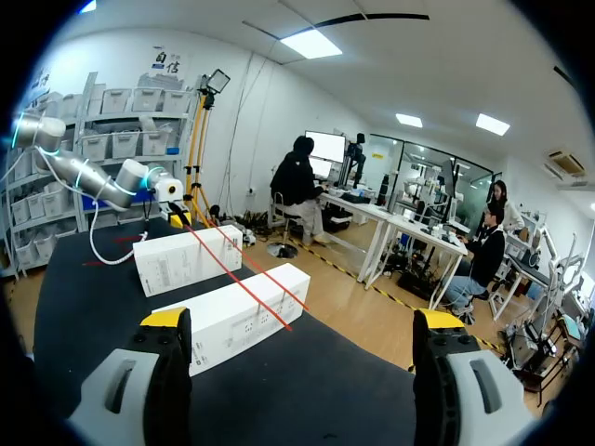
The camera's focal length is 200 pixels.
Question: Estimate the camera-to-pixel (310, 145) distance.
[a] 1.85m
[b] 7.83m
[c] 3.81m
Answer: a

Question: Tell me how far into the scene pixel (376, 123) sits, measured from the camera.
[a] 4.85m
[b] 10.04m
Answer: a

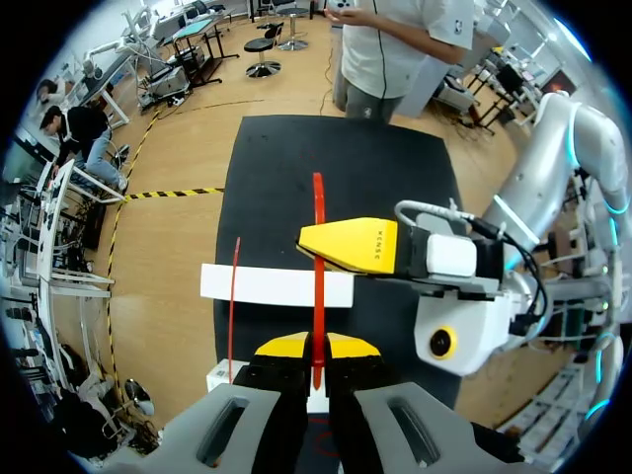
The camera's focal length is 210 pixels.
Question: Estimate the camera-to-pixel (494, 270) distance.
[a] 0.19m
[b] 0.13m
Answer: b

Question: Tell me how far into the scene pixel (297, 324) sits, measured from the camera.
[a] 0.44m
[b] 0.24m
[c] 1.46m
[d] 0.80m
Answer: a

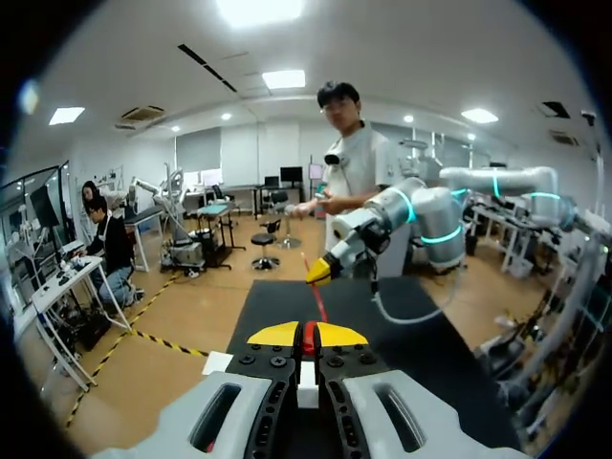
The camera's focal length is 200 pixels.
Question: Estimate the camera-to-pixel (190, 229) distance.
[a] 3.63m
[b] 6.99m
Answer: a

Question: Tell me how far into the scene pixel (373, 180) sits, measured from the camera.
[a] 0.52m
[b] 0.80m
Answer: b

